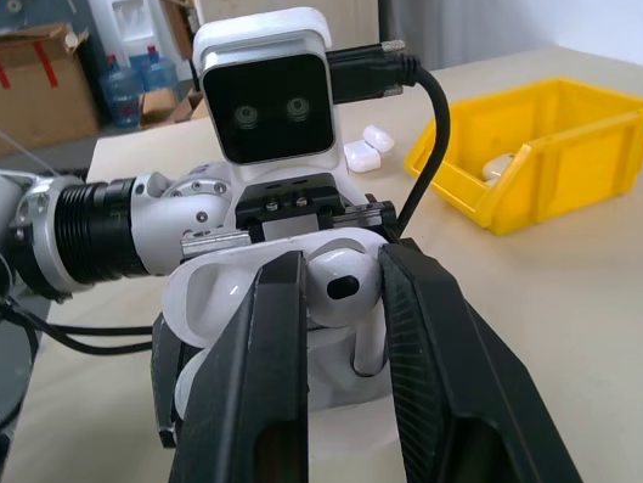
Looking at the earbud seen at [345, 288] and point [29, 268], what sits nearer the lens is the earbud seen at [345, 288].
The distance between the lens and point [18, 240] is 0.236 m.
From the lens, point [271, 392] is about 0.060 m away.
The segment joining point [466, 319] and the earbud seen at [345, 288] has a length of 0.033 m.
